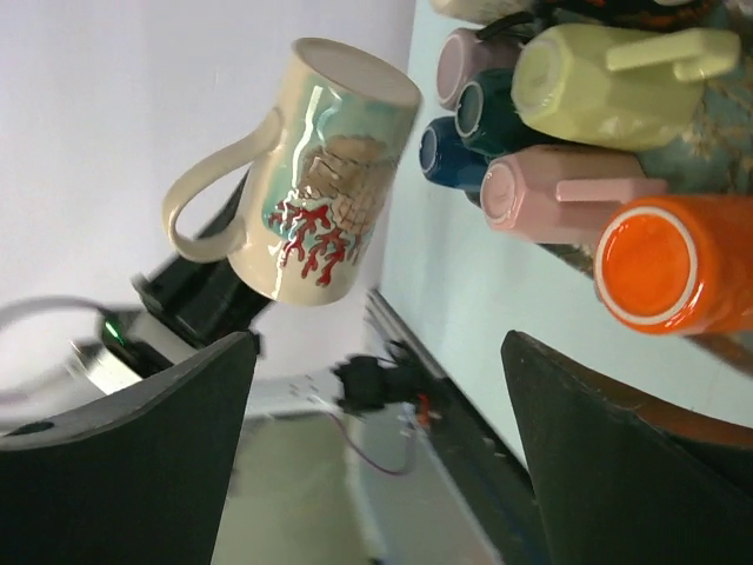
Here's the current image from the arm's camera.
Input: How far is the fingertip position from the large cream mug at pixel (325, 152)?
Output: 0.123 m.
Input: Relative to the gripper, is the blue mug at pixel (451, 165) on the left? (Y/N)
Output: N.
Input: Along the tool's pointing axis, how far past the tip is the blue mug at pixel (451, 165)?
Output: 0.309 m.
